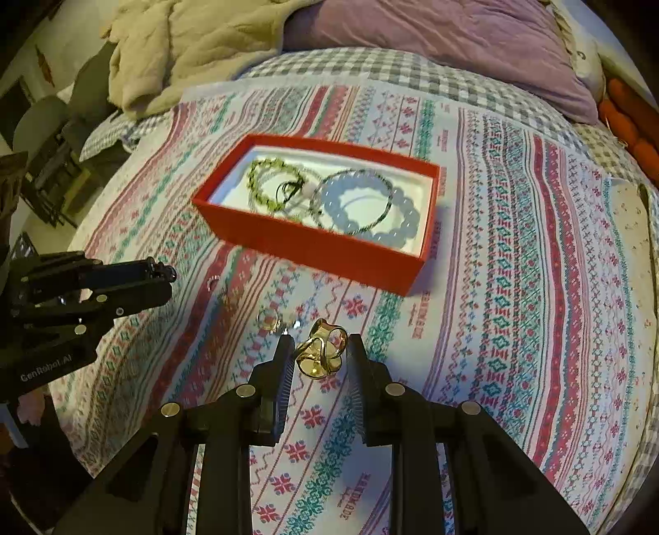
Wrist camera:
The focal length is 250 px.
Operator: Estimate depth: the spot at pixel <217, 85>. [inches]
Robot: It's roughly 13.8in from the lens.
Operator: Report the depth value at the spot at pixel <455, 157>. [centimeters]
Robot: About 24.6cm from the camera.
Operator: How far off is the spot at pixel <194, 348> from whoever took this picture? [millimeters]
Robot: I'd estimate 193mm.
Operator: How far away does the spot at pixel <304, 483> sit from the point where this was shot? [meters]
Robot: Depth: 0.139m.
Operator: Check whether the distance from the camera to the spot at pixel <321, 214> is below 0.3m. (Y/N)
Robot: Y
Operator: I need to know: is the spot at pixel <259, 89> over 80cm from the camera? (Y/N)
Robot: N
